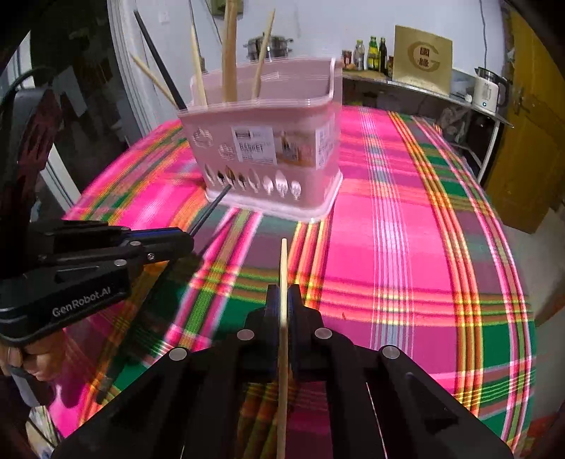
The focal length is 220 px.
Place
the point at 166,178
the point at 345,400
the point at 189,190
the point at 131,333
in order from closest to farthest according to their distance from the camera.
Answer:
the point at 345,400, the point at 131,333, the point at 189,190, the point at 166,178

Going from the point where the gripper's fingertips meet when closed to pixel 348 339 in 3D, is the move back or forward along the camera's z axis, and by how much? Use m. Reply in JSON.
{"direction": "back", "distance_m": 0.056}

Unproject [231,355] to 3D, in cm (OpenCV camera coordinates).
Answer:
(-1.7, 4.1, 6.6)

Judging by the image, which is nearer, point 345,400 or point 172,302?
point 345,400

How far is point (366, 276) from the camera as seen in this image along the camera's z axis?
6.08 inches

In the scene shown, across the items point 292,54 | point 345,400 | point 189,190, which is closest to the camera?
point 345,400

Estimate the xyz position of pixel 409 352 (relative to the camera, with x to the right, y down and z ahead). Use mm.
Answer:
(86, 77, 112)

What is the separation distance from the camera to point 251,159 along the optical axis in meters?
0.176

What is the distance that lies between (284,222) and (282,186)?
0.112 ft

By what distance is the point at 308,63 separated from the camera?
16.4 cm

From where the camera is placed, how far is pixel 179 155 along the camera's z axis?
345mm

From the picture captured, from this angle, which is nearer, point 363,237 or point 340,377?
point 340,377

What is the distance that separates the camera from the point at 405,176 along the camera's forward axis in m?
0.233

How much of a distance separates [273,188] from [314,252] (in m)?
0.068

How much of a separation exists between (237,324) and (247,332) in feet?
0.233

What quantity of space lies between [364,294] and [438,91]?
110.5 cm

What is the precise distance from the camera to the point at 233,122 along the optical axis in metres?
0.152

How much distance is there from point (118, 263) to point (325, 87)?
0.604ft

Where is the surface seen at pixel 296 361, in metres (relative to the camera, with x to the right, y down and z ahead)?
(0.005, 0.044, 0.068)

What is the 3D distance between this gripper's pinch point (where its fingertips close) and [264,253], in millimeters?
59

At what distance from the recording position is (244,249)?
18.7cm

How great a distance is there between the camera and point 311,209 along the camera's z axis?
7.65 inches

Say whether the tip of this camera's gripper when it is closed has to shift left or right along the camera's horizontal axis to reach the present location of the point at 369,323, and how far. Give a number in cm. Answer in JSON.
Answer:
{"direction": "right", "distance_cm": 5.9}

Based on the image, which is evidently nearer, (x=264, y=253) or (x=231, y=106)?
(x=231, y=106)

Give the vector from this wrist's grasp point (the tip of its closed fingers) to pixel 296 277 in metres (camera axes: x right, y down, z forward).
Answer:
(0.011, -0.006, 0.033)

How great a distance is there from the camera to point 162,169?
0.320 meters

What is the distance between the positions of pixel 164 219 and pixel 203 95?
147 mm
